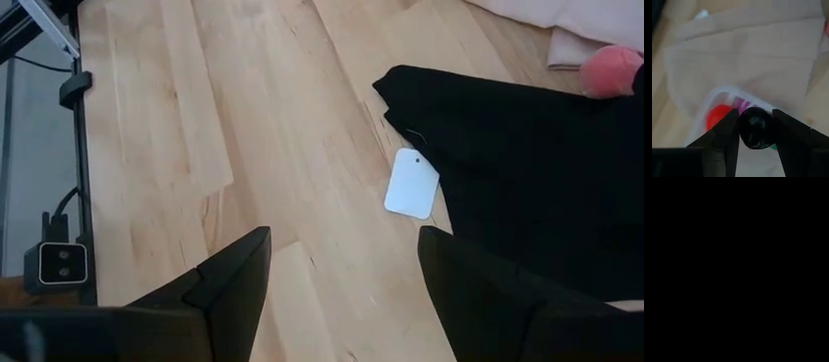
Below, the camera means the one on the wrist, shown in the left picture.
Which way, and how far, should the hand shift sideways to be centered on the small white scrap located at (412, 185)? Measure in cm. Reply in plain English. The TCP must translate sideways to align with the small white scrap located at (412, 185), by 6.1cm to the right.
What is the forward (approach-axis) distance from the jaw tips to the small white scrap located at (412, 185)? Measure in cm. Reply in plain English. The along-axis distance from the fingertips to the small white scrap located at (412, 185) works out to 14.3cm.
